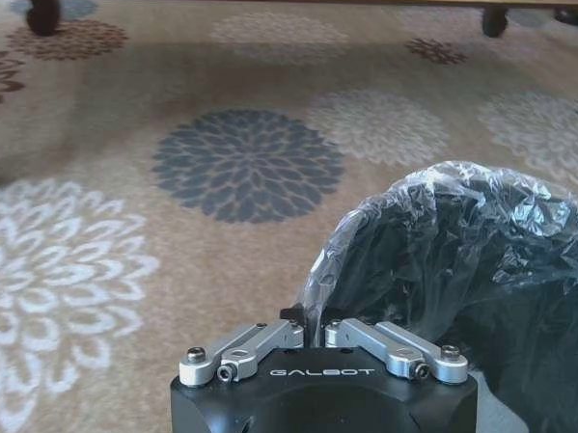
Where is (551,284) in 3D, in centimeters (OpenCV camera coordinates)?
(15.4, 4.0, 22.1)

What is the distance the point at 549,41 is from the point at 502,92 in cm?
61.3

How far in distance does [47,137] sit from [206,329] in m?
0.55

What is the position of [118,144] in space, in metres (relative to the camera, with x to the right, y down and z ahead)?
(-0.343, -0.145, 0.769)

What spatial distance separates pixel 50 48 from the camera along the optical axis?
1.04m

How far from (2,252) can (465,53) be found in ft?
4.60

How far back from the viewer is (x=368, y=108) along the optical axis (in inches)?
38.01

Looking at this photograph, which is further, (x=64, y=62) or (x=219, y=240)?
(x=64, y=62)

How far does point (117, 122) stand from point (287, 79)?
456 millimetres

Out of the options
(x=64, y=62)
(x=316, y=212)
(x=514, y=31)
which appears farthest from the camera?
(x=514, y=31)

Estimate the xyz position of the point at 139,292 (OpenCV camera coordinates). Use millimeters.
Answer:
(-210, 107, 532)

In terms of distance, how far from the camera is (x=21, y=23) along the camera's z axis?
44.72 inches

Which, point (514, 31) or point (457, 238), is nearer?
point (457, 238)

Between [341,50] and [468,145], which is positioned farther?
[341,50]

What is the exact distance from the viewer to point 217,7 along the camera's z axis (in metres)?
1.40

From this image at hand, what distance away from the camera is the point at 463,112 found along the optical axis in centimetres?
99.9

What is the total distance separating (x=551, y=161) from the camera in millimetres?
870

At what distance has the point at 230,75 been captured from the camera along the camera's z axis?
1027mm

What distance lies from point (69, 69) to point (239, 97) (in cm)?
44.1

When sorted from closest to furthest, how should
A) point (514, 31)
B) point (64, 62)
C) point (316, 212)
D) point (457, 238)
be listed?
1. point (457, 238)
2. point (316, 212)
3. point (64, 62)
4. point (514, 31)

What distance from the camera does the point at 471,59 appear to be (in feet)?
4.16

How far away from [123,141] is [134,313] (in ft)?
1.35

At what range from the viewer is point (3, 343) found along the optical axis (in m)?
0.46
